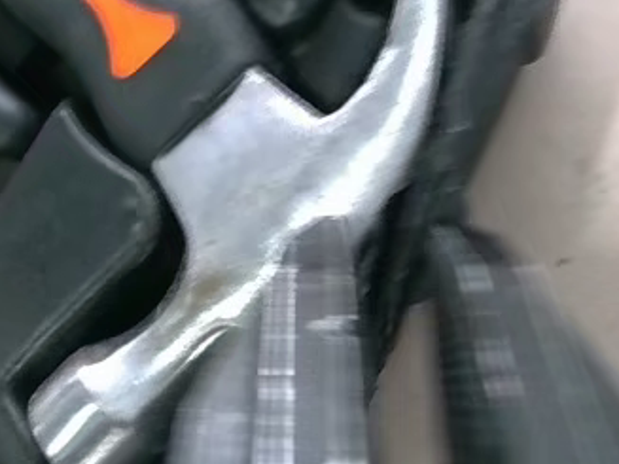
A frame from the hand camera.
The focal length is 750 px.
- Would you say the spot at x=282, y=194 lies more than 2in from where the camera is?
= Yes.
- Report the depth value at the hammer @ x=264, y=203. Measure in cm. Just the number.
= 9.8
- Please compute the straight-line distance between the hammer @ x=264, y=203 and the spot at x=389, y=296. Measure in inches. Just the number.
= 0.8
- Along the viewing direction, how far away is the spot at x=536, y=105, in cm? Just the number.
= 10.7
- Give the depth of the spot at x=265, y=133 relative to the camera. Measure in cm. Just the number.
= 10.0
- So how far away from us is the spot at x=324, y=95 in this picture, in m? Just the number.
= 0.104
